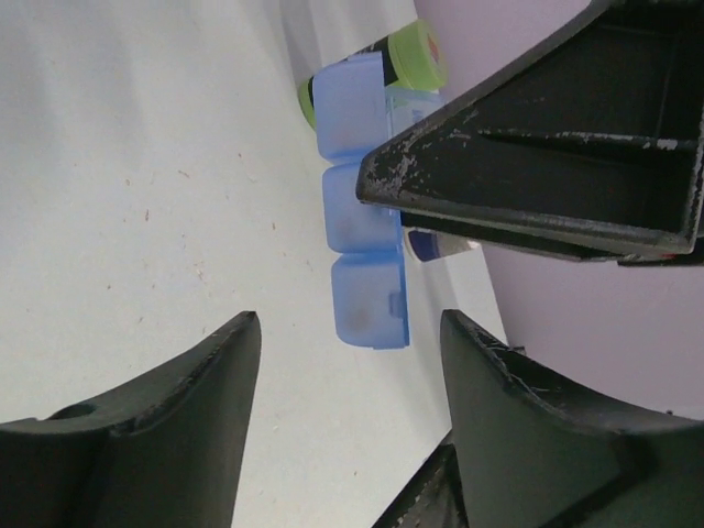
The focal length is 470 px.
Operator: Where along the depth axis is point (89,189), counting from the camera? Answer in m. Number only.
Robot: 0.205
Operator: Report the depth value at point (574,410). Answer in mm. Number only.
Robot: 69
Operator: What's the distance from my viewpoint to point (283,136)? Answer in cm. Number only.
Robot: 34.4
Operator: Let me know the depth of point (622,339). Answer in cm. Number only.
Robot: 71.6
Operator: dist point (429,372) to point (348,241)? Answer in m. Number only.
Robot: 0.346
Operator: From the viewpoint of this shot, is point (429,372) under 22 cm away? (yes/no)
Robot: No.
